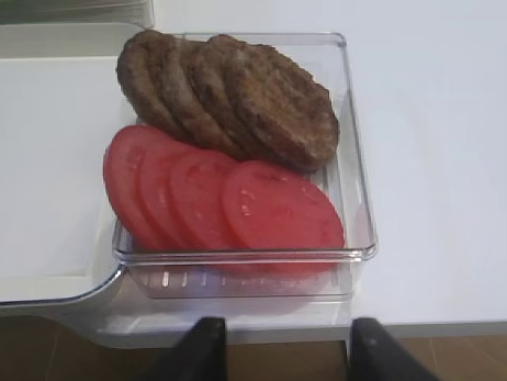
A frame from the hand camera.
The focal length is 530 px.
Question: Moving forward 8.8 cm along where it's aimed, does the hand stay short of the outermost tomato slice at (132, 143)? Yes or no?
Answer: Yes.

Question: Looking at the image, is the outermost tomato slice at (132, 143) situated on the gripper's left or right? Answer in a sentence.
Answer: Horizontally, the outermost tomato slice at (132, 143) is offset from the gripper to the left.

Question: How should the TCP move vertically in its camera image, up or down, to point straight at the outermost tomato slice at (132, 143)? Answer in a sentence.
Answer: To aim directly at the outermost tomato slice at (132, 143), the end effector must shift, in its own camera frame, up.

